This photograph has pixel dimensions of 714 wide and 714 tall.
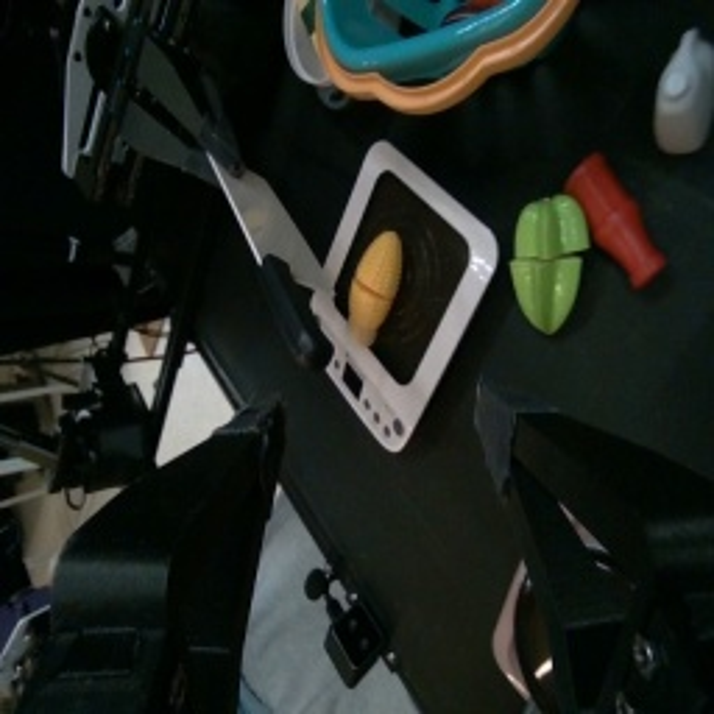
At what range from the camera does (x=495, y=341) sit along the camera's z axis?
388 mm

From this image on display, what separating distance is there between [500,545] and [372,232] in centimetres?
25.0

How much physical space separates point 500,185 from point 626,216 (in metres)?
0.108

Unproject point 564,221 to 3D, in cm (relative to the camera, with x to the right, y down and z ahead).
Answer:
(15.3, -7.4, 32.4)

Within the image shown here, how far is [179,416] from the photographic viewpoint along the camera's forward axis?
2.307 metres

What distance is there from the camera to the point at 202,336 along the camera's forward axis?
68.8 centimetres

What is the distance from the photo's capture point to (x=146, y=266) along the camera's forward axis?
2.643 feet

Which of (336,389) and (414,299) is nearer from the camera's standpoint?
(414,299)

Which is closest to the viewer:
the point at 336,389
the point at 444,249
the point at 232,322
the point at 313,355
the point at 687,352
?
the point at 313,355

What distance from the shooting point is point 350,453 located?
49.5 cm

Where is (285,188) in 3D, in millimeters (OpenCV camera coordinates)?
(-94, -159, 558)

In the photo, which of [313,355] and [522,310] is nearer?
[313,355]

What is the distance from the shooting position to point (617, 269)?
1.073 ft

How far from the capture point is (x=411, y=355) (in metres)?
0.408

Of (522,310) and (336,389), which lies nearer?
(522,310)

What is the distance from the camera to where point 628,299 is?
32.3 cm

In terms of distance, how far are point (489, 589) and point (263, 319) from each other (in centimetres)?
37.0

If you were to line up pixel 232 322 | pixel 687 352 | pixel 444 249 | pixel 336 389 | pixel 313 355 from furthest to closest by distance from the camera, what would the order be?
1. pixel 232 322
2. pixel 336 389
3. pixel 444 249
4. pixel 687 352
5. pixel 313 355

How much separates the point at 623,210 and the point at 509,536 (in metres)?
0.216

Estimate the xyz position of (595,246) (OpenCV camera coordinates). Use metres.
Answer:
(0.182, -0.063, 0.336)

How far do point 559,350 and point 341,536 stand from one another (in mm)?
285

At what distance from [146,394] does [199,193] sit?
1.147ft

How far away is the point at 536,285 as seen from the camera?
33.5 centimetres
